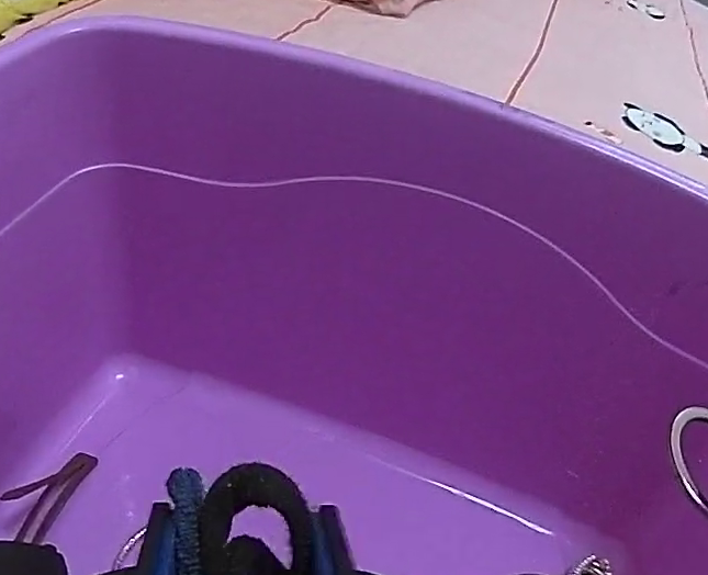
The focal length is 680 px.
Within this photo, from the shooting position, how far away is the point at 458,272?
27.2 centimetres

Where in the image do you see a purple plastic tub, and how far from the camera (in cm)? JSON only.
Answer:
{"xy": [350, 148], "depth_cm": 25.8}

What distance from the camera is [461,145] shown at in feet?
0.802

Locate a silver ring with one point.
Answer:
(695,454)

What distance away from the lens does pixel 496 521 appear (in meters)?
0.318

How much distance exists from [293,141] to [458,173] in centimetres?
6.5

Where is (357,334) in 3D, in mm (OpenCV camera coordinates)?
(2, 21, 304)

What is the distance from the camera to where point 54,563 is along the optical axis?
0.744 feet

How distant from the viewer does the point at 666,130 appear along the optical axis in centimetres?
71.4

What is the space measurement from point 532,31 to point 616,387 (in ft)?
2.408

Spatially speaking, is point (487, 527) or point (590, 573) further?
point (487, 527)

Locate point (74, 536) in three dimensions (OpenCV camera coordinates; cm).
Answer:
(-12.6, 11.3, 27.2)

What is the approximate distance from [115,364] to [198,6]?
1.900 feet

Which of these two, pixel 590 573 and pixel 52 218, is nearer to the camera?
pixel 52 218

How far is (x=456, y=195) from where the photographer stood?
0.256 m

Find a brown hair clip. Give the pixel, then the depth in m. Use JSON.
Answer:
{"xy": [49, 493], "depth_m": 0.283}

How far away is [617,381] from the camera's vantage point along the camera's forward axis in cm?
27.2

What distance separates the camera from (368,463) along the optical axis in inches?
12.98

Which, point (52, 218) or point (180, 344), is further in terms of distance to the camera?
point (180, 344)

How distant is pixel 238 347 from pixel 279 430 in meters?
0.048
